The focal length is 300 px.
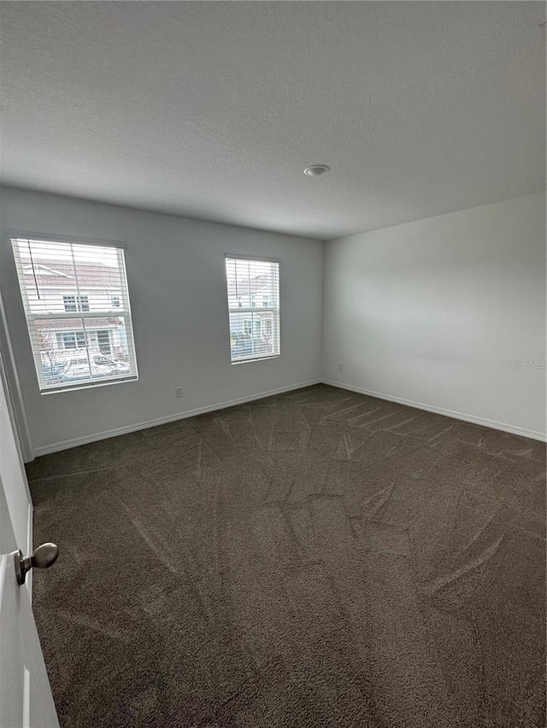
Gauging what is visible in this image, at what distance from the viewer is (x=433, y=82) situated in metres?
1.35

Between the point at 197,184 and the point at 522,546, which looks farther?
the point at 197,184

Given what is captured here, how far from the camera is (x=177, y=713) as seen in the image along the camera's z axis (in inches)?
42.1

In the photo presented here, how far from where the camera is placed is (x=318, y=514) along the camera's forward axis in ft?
6.72

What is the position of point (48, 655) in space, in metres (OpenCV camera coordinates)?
(-0.94, 1.22, 1.23)

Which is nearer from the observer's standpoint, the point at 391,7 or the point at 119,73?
the point at 391,7

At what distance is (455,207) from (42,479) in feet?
15.5

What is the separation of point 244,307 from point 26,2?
10.4 ft

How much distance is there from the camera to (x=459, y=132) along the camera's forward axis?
175cm

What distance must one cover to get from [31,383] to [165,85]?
2652 millimetres

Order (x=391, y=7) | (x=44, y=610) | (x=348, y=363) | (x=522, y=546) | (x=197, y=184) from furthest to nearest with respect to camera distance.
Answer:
(x=348, y=363), (x=197, y=184), (x=522, y=546), (x=44, y=610), (x=391, y=7)

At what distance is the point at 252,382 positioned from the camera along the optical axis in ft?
14.2

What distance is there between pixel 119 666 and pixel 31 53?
247 centimetres

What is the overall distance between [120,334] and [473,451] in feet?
12.3

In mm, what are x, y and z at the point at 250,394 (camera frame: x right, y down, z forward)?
(-332, 451, 4340)

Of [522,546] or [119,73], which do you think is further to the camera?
[522,546]

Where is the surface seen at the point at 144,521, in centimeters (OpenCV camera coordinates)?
(-87, 107, 199)

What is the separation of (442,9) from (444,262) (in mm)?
2863

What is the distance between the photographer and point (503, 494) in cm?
222

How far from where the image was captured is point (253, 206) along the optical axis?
9.91ft

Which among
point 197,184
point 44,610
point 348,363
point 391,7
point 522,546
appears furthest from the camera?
point 348,363

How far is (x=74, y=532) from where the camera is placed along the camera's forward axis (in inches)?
74.9

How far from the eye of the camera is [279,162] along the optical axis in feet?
6.79
